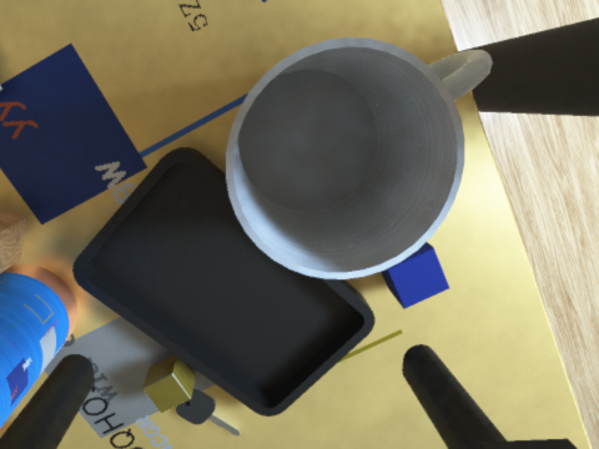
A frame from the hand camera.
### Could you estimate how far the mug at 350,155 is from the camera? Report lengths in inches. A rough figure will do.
10 inches.

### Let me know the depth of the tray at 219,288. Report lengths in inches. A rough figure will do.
11 inches.

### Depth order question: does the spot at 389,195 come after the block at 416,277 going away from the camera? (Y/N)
N.

